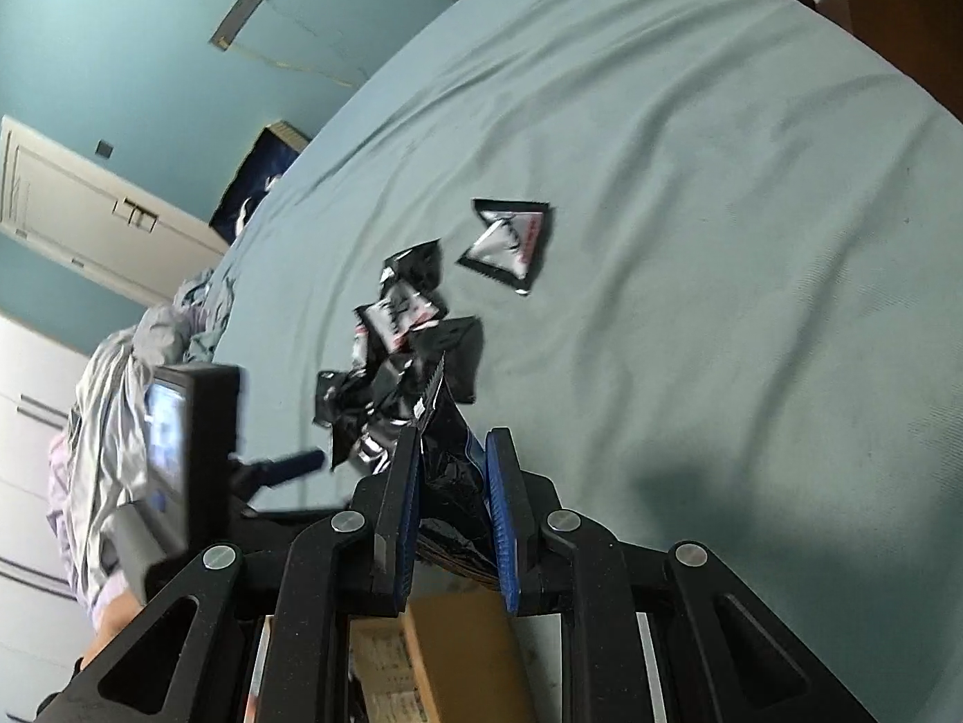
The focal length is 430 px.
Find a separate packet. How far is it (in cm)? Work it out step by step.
Pixel: (510, 244)
Endpoints: (495, 281), (515, 201)
Size in the image = sqrt((515 - 495)^2 + (281 - 201)^2) = 82 px
Physical size ≈ 5.9 cm
Distance = focal length * physical size / size in the image = 430 * 5.9 / 82 = 30.9 cm
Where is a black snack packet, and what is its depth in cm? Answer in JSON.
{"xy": [447, 452], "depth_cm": 12.3}
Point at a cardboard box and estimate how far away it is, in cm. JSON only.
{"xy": [475, 674], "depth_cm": 16.8}
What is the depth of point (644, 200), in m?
0.248
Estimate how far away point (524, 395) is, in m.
0.264
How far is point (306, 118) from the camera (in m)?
1.610
